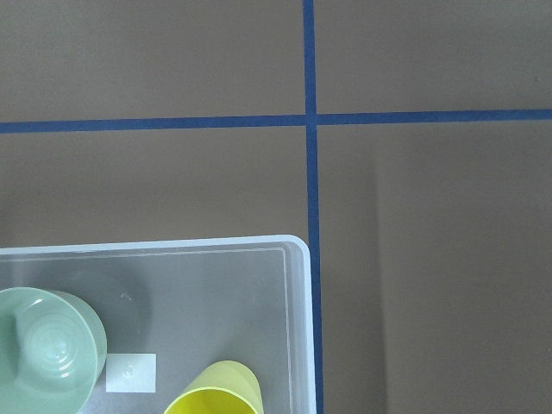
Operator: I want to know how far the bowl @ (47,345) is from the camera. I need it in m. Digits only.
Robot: 0.355
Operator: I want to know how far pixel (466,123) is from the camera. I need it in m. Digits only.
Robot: 0.360
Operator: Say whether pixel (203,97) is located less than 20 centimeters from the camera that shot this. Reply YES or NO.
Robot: NO
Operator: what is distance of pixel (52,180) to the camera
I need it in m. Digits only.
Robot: 0.364
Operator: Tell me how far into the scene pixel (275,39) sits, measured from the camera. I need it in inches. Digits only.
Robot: 14.3
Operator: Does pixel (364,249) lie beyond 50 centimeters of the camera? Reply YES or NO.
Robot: NO
